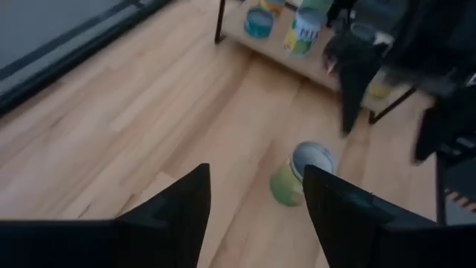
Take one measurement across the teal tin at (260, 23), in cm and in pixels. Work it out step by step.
Real size ≈ 5.9 cm
Edges: (246, 18), (271, 27)
Size in pixels = √((271 - 246)² + (27 - 18)²) = 27 px
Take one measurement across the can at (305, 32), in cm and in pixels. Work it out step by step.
Real size ≈ 5.7 cm
Edges: (290, 26), (316, 37)
Size in pixels = √((316 - 290)² + (37 - 26)²) = 28 px
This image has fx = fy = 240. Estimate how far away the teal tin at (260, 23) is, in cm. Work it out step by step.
Depth = focal length · real size / size in pixels = 240 · 5.9 / 27 = 52.4 cm
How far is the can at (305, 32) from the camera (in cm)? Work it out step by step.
Depth = focal length · real size / size in pixels = 240 · 5.7 / 28 = 48.9 cm
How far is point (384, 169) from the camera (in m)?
0.479
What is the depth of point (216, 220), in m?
0.358
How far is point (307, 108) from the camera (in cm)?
52.0
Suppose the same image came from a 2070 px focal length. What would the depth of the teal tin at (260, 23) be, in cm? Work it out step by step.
Depth = focal length · real size / size in pixels = 2070 · 5.9 / 27 = 452.3 cm
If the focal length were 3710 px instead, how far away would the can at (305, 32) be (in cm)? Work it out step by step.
Depth = focal length · real size / size in pixels = 3710 · 5.7 / 28 = 755.2 cm
